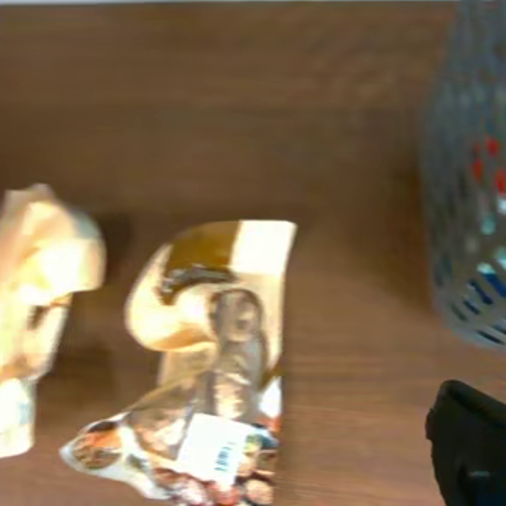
Straight-line distance, gripper fingertips to the foil packet at 42,260? Answer in millimetres. A rough figure will do. Say it as you would aloud. Three hundred three millimetres
